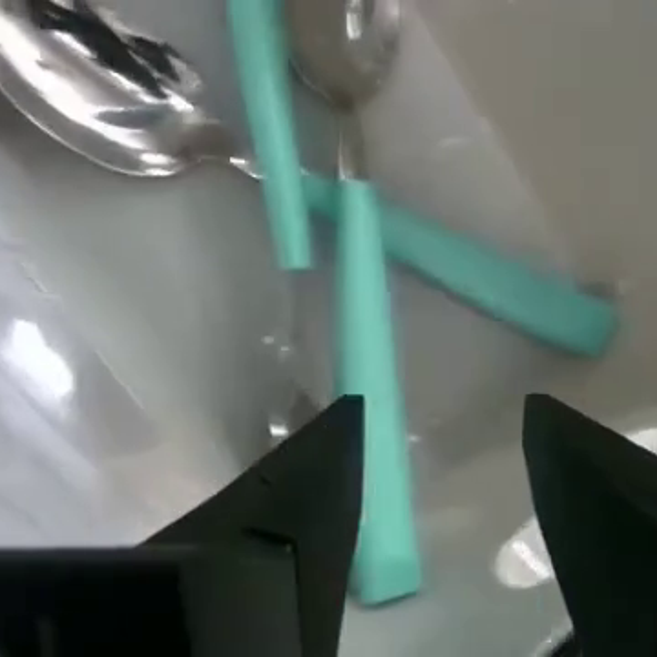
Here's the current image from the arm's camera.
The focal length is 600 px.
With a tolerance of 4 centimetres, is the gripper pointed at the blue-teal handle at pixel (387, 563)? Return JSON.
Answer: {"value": false}
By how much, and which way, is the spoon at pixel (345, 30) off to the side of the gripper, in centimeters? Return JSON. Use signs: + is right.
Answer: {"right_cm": -2.7}
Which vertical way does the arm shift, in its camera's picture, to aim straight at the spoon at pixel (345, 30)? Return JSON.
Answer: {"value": "up"}
